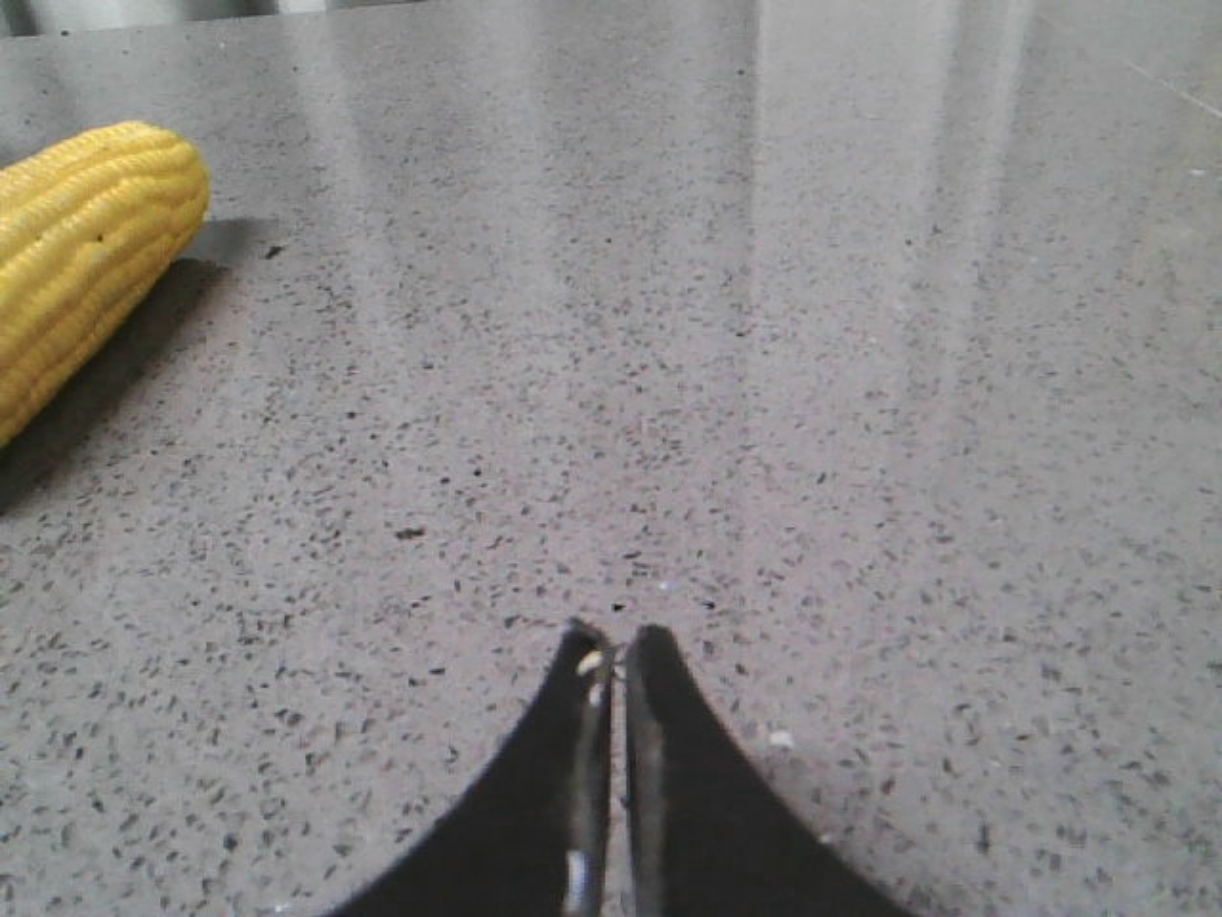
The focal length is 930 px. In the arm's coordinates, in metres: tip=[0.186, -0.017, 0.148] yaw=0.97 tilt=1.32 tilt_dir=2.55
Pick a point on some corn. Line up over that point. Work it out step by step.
Corn: pixel (86, 237)
Where the gripper would land: (641, 859)
Offset right in the picture ≈ -0.135 m
Offset up in the picture ≈ 0.154 m
Picture right, in the arm's axes = (cos(yaw), sin(yaw)) = (cos(0.97), sin(0.97)) = (0.565, 0.825)
Picture up, in the arm's axes = (-sin(yaw), cos(yaw)) = (-0.825, 0.565)
Move = offset right × picture right + offset up × picture up = -0.135 × (0.565, 0.825) + 0.154 × (-0.825, 0.565) = (-0.203, -0.024) m
Target = tip + move = (0.186, -0.017) + (-0.203, -0.024) = (-0.017, -0.041) m
Length of the move = √((-0.203)² + (-0.024)²) = 0.204 m
Lined up before moving (within 0.02 m)? 0.204 ≥ 0.02, so no
